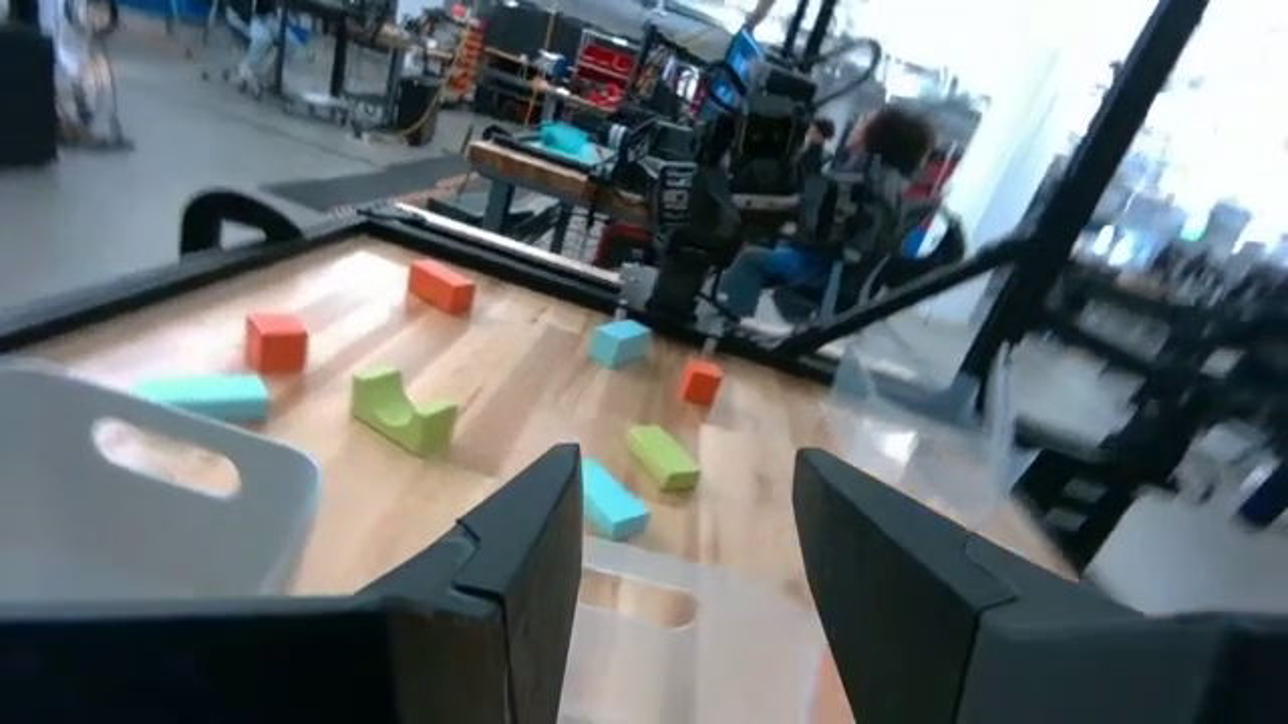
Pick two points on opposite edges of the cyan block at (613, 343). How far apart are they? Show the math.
Actual size ≈ 5.9 cm
Opposite edges: (592, 343), (649, 343)
Size in the image = 649 − 592 = 57 px
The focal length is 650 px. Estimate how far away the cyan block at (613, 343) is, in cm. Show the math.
Depth = focal length × actual size ÷ size in the image = 650 × 5.9 ÷ 57 = 67.3 cm
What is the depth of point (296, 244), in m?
0.62
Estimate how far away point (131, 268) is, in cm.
233.5
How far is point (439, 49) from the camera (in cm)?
439.2
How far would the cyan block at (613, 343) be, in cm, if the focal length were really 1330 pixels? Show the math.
Depth = focal length × actual size ÷ size in the image = 1330 × 5.9 ÷ 57 = 137.7 cm
